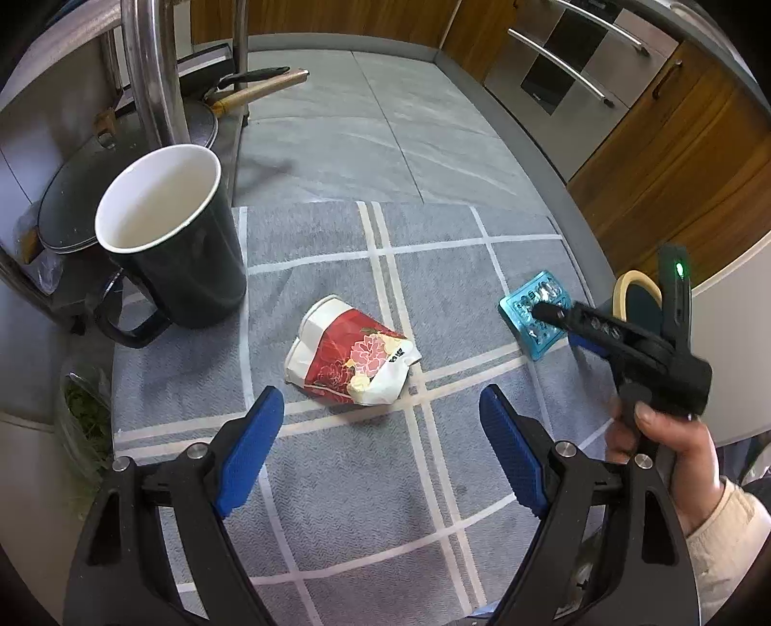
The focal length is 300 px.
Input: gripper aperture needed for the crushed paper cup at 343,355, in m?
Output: 0.079 m
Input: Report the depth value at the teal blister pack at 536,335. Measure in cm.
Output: 26.5 cm
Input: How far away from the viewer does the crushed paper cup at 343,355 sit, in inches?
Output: 7.4 in
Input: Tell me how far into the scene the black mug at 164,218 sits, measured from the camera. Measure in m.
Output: 0.147 m
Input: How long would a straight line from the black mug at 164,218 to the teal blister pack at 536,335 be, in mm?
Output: 328 mm
